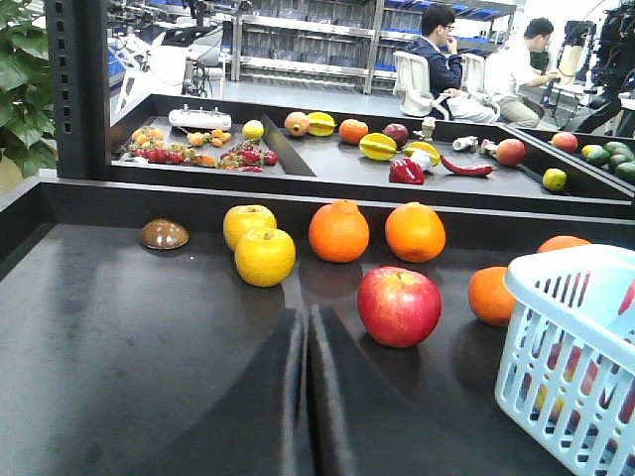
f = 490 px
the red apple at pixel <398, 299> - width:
9.6 cm.
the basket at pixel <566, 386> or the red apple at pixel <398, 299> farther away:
The red apple.
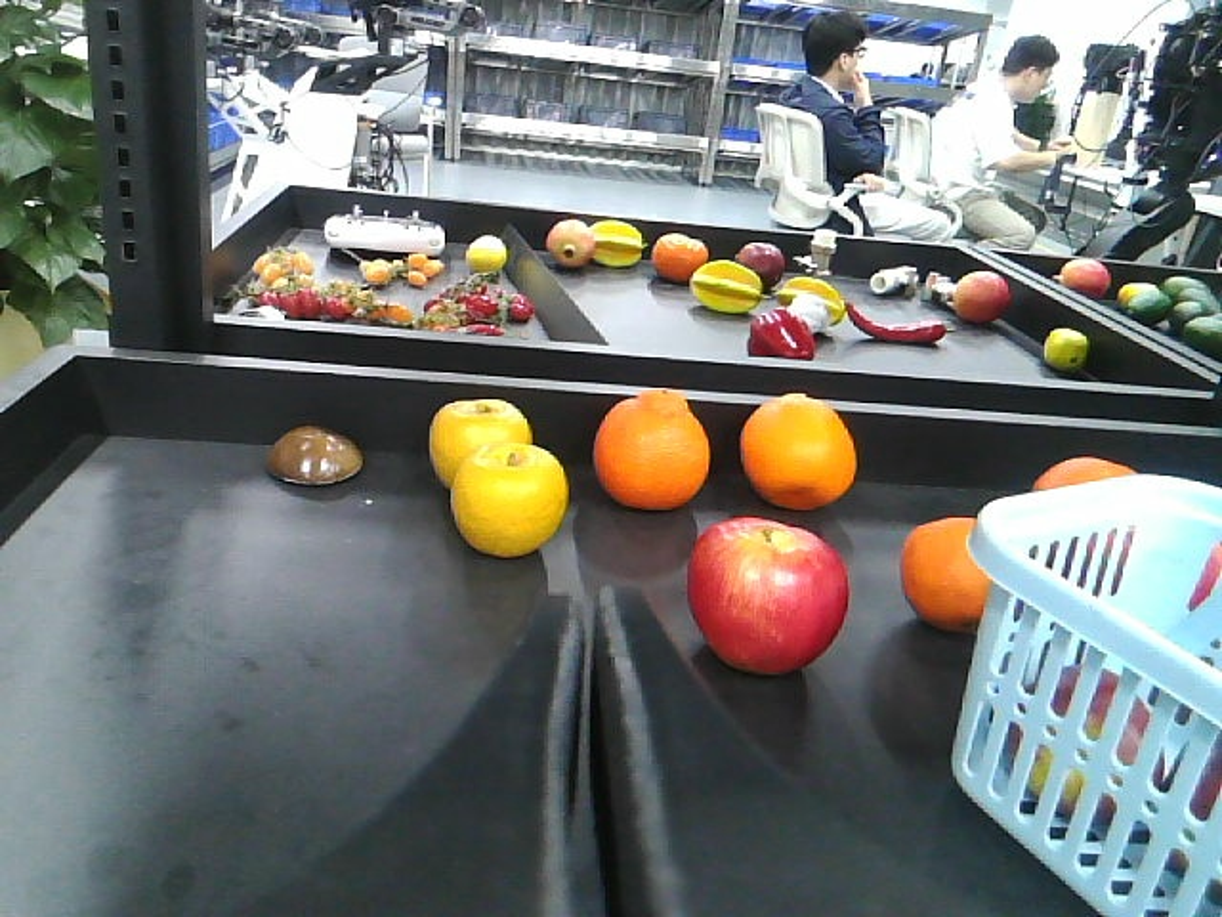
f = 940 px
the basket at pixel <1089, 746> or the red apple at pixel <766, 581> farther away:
The red apple.
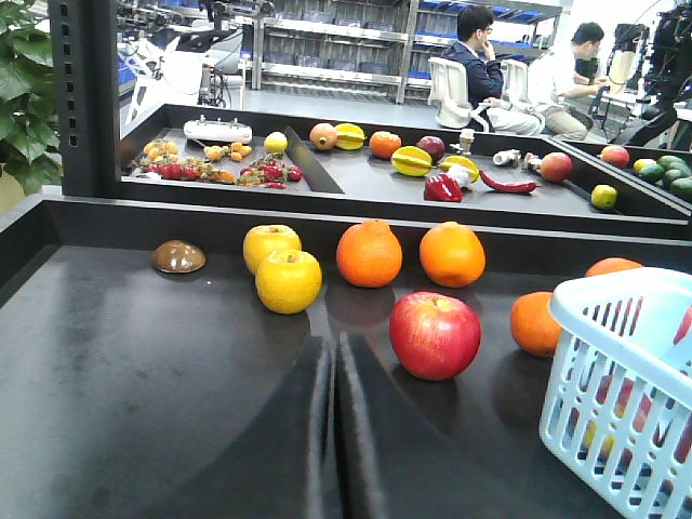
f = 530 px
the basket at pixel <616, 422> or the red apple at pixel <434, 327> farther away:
The red apple.
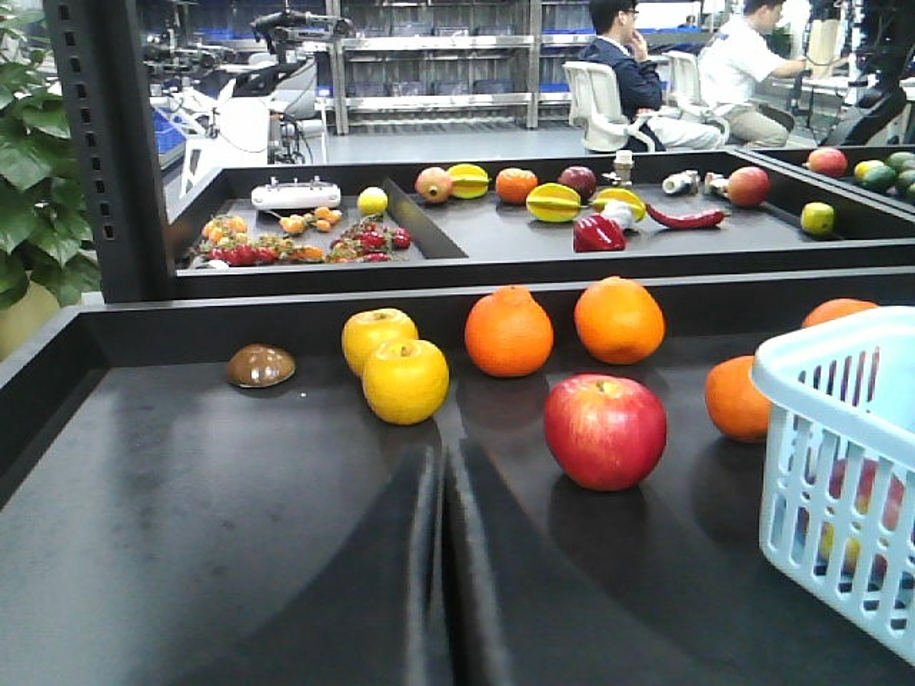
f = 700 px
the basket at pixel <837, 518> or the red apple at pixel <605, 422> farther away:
The red apple.
